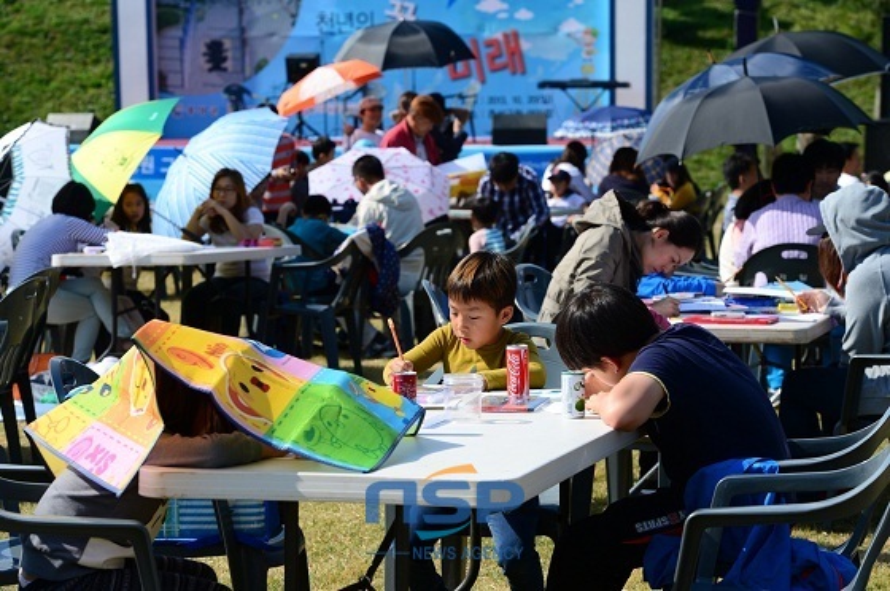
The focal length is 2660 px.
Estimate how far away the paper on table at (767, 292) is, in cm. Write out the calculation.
Opposite edges: (723, 293), (813, 288)
Physical span ≈ 38.7 cm
Span in pixels = √((813 − 723)² + (293 − 288)²) = 90 px
Depth = focal length × physical span / span in pixels = 2660 × 38.7 / 90 = 1143.8 cm
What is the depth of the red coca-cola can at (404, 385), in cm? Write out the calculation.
Opposite edges: (410, 371), (411, 400)
Physical span ≈ 7.5 cm
Span in pixels = √((411 − 410)² + (400 − 371)²) = 29 px
Depth = focal length × physical span / span in pixels = 2660 × 7.5 / 29 = 687.9 cm
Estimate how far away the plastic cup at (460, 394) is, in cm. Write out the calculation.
Opposite edges: (463, 373), (463, 420)
Physical span ≈ 11.6 cm
Span in pixels = 420 − 373 = 47 px
Depth = focal length × physical span / span in pixels = 2660 × 11.6 / 47 = 656.5 cm
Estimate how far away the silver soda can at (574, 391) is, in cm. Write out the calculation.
Opposite edges: (572, 370), (573, 418)
Physical span ≈ 11.4 cm
Span in pixels = √((573 − 572)² + (418 − 370)²) = 48 px
Depth = focal length × physical span / span in pixels = 2660 × 11.4 / 48 = 631.8 cm
